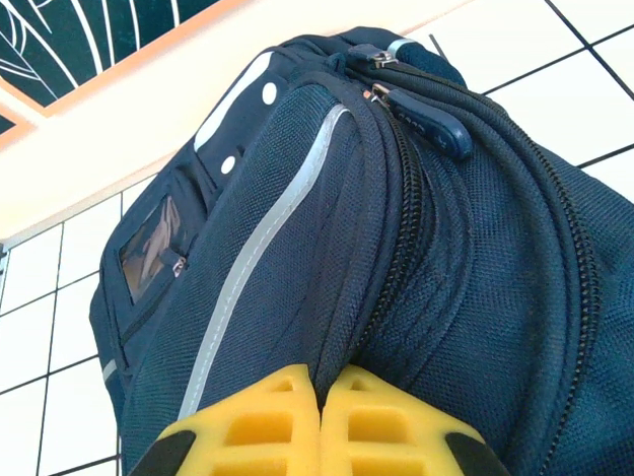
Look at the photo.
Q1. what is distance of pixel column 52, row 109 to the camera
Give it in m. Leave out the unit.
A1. 0.424

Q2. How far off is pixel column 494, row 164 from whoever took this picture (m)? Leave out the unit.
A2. 0.102

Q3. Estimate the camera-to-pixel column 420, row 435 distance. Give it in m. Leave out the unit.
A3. 0.063

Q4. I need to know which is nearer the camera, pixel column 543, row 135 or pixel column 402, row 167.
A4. pixel column 402, row 167

